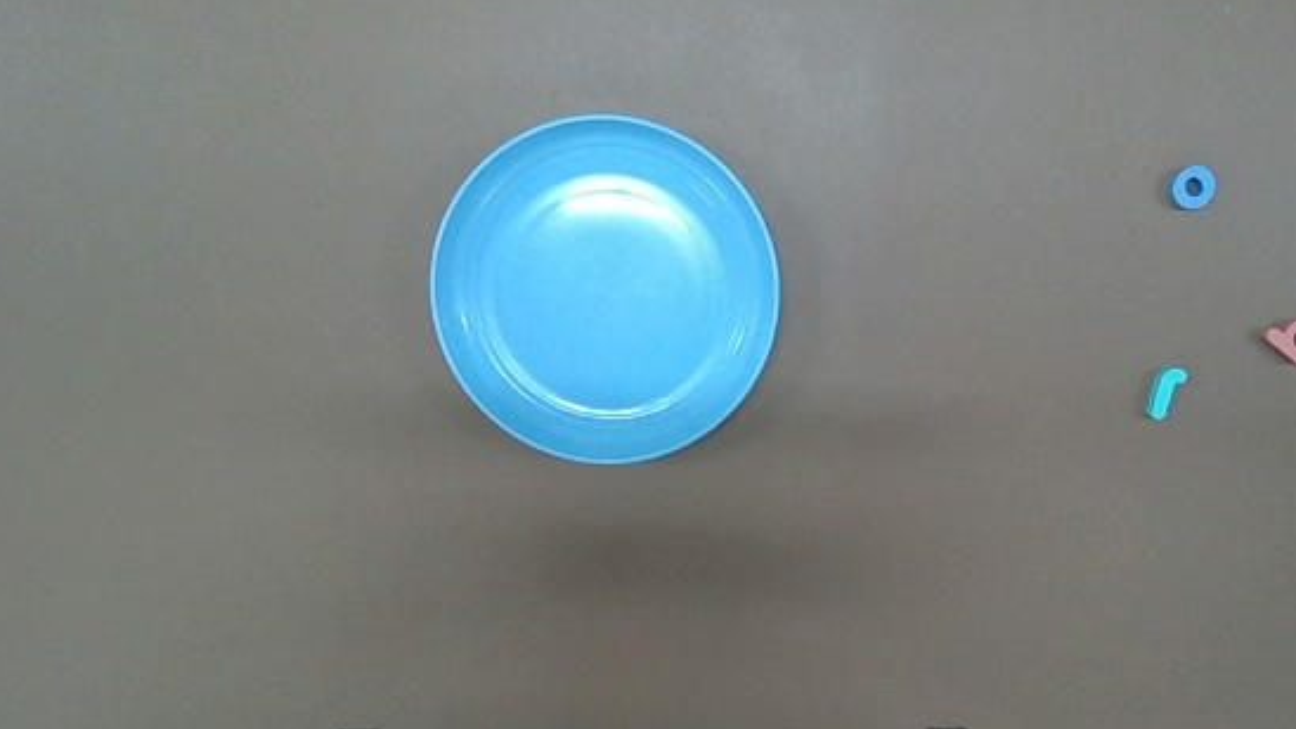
Can you estimate how wide the blue plate at pixel (x=608, y=292) actually is in cm? Roughly is fine. Number only.
=> 20
camera to the blue plate at pixel (x=608, y=292) distance pls
Answer in cm. Roughly is fine. Number only.
=> 53
